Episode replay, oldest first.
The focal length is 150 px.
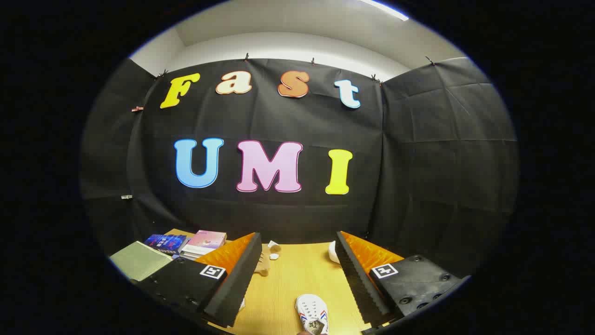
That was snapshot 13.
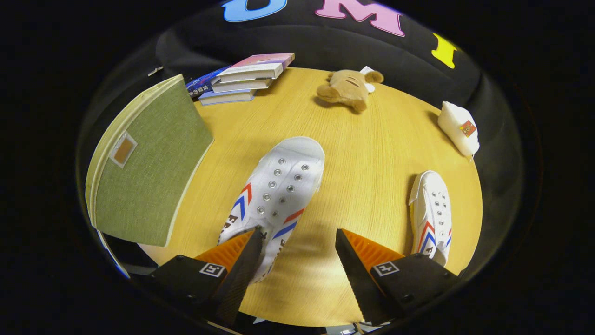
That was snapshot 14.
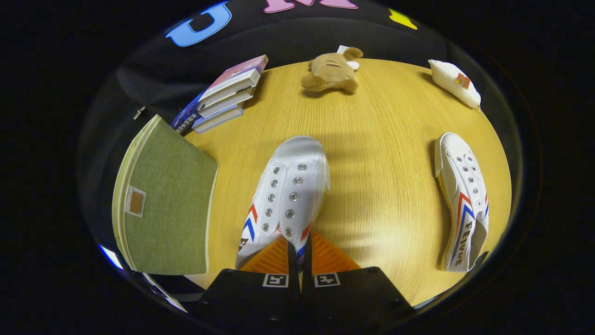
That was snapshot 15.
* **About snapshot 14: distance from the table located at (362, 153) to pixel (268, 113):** 8.8 inches
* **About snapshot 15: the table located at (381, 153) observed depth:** 7.9 inches
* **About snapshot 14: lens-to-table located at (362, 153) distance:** 10.0 inches
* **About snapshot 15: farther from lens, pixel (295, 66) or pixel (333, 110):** Pixel (295, 66)
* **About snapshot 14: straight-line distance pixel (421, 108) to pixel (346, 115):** 13.7 inches
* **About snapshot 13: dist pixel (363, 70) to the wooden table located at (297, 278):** 71.3 inches
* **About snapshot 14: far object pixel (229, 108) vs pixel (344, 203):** Pixel (229, 108)
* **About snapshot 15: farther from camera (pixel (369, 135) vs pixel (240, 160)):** Pixel (240, 160)
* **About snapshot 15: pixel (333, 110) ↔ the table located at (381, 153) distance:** 5.3 inches
